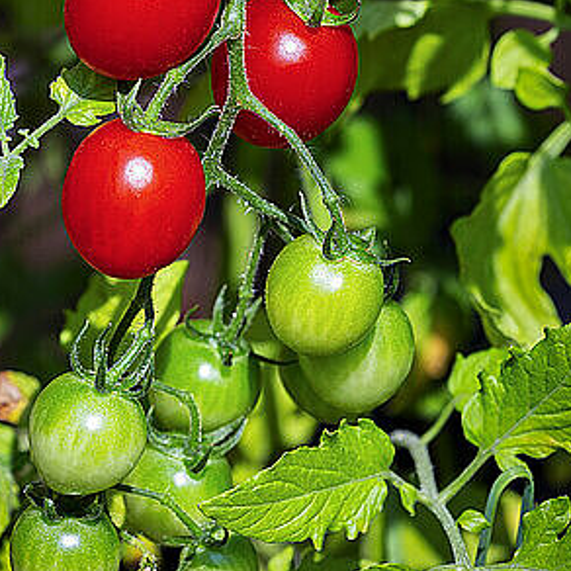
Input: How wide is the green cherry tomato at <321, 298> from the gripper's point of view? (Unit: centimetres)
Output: 2.0 centimetres
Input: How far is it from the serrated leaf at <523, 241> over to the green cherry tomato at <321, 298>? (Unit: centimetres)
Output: 14.5 centimetres
